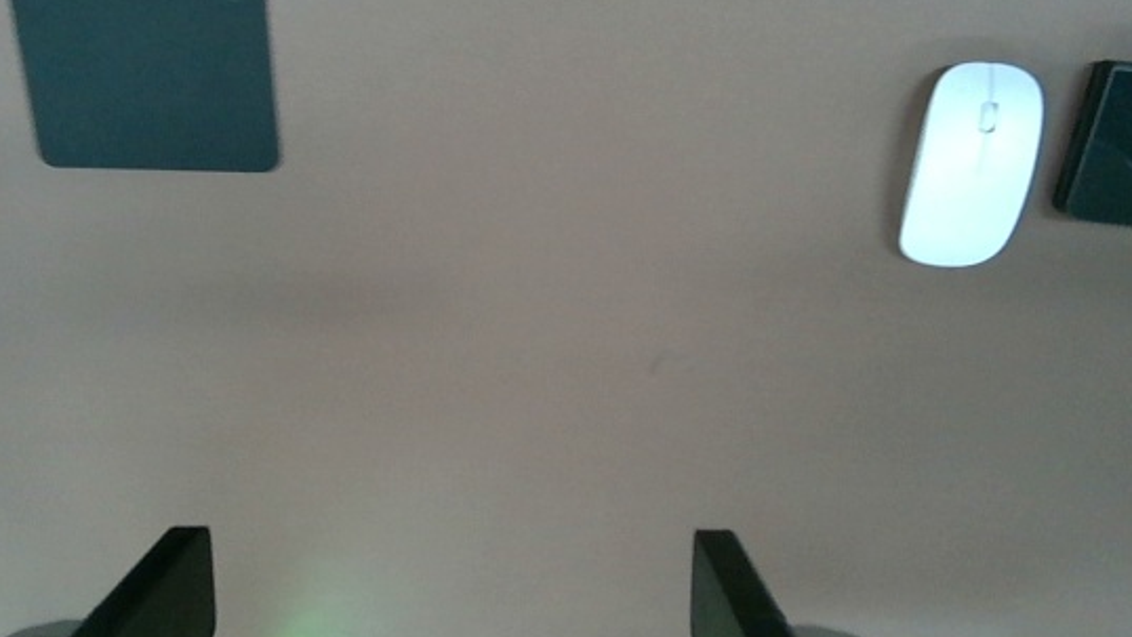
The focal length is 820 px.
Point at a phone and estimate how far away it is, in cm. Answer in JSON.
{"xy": [1118, 144], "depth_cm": 42.3}
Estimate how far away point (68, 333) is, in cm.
56.1
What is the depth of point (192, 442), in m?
0.578
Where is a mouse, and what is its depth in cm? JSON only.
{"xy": [975, 162], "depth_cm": 42.3}
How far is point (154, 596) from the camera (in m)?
0.125
